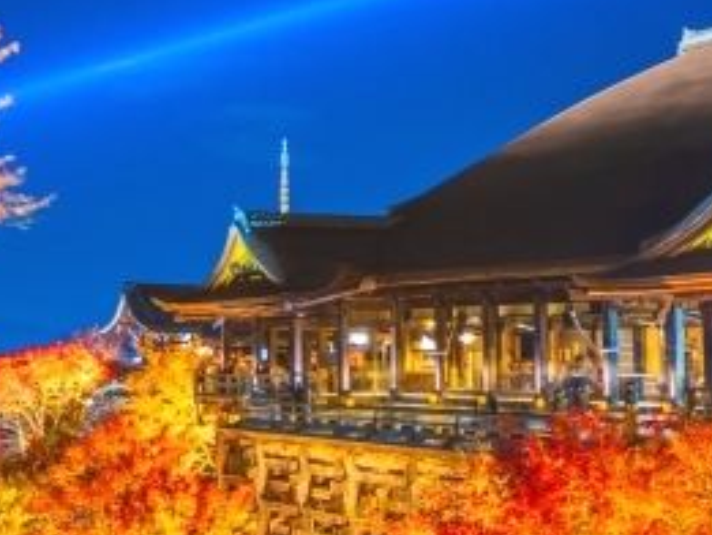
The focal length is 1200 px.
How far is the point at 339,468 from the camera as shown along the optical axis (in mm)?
19554

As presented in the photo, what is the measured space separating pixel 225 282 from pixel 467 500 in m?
14.1

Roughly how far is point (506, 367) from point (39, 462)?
1045 centimetres

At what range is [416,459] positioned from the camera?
17.3 meters

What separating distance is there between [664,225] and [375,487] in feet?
21.2

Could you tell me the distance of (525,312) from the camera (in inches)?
1041

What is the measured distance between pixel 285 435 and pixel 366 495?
1.70 m

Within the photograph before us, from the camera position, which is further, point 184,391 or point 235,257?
point 235,257

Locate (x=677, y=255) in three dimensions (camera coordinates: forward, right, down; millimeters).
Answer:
(17762, 4476, -163)

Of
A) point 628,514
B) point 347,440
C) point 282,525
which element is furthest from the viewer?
point 282,525

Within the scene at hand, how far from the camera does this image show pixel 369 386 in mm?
29094

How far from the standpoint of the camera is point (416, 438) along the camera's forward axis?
17.4 metres

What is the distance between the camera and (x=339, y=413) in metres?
20.2

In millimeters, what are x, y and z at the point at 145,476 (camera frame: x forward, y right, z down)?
(19857, -3536, 3528)

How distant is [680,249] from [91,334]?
21942 millimetres

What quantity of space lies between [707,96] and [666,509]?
16.8m

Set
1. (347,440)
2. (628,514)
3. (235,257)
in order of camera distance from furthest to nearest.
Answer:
(235,257) > (347,440) > (628,514)

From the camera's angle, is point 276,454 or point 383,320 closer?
point 276,454

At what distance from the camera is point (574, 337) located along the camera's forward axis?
26.1 m

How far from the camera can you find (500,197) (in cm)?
2598

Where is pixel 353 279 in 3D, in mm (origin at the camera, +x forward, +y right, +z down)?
(24013, -87, 250)

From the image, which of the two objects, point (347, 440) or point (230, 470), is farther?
point (230, 470)

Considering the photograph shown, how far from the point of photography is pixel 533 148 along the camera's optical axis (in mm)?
28429
